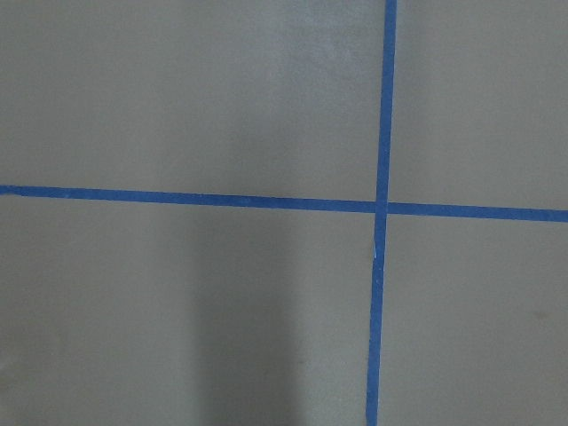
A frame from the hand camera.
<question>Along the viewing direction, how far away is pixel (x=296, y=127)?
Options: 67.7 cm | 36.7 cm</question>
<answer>36.7 cm</answer>
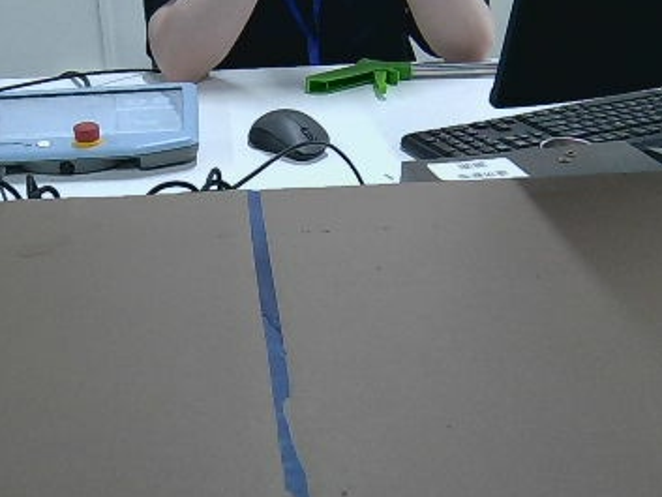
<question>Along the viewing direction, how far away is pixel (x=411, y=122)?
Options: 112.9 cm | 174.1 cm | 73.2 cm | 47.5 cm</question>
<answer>112.9 cm</answer>
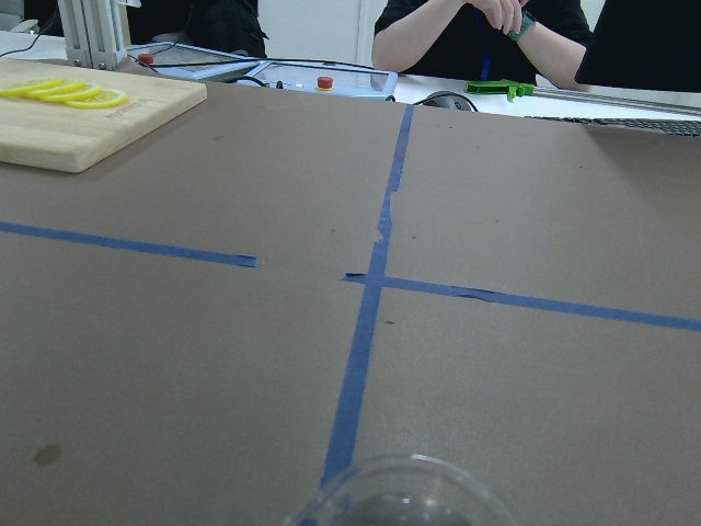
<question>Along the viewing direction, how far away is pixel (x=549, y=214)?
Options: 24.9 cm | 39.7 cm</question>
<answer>39.7 cm</answer>
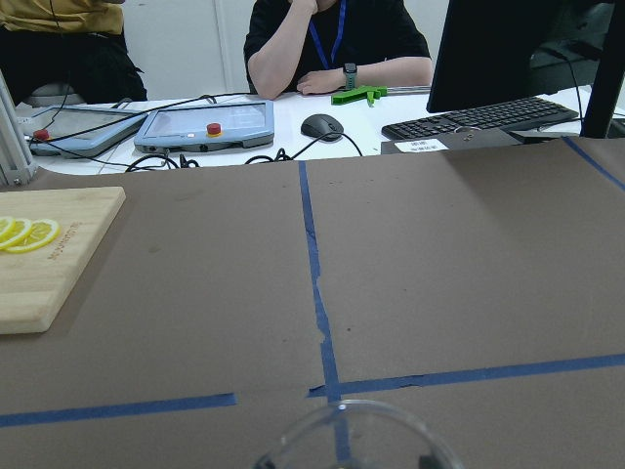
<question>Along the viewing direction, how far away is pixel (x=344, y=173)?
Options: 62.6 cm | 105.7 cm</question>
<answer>62.6 cm</answer>
